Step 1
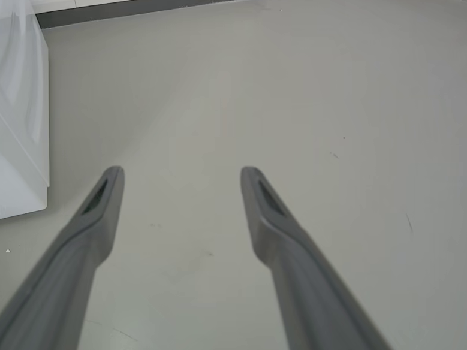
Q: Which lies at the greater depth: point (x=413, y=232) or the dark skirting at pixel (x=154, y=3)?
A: The dark skirting at pixel (x=154, y=3)
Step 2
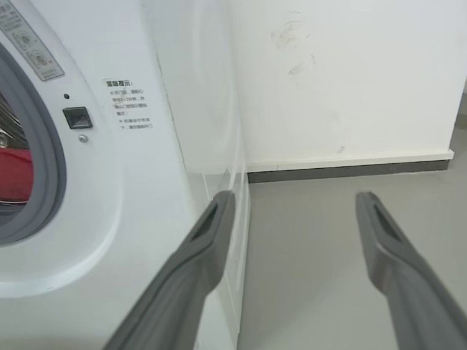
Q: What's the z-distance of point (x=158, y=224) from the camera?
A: 0.388 meters
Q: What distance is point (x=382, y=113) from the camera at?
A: 0.877 meters
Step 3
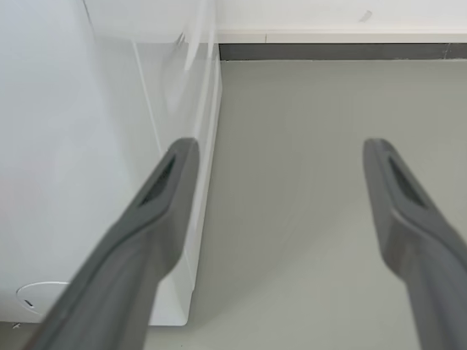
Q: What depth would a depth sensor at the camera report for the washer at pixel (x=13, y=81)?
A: 0.252 meters
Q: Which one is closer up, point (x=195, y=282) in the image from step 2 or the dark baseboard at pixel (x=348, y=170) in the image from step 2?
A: Point (x=195, y=282) in the image from step 2
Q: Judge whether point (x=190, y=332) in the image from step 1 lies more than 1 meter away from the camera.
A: No
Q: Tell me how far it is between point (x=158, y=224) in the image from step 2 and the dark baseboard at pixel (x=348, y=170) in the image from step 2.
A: 0.774 meters
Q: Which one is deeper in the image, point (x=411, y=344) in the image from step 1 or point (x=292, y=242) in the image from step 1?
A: Point (x=411, y=344) in the image from step 1
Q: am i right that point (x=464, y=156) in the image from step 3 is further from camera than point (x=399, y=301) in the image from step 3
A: Yes
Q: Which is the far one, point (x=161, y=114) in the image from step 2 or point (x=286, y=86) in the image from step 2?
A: Point (x=286, y=86) in the image from step 2
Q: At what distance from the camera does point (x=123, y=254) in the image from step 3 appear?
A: 0.081 meters
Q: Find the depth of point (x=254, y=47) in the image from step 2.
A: 0.844 meters
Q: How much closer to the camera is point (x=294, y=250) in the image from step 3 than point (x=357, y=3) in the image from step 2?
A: 0.131 meters
